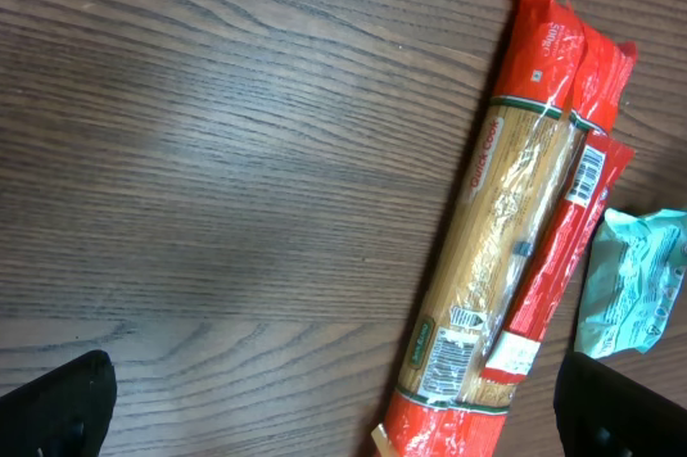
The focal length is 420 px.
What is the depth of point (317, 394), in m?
0.253
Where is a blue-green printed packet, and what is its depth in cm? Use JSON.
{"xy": [640, 253], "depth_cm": 29.0}
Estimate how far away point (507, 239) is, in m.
0.238
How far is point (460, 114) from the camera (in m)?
0.244
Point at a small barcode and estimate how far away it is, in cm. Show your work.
Position in the image: (588, 172)
Edges: (577, 203), (596, 150)
Span in the image = sqrt((596 - 577)^2 + (203 - 150)^2) = 56 px
Real span: about 3.2 cm
Depth = focal length * real span / span in the image = 420 * 3.2 / 56 = 24.0 cm
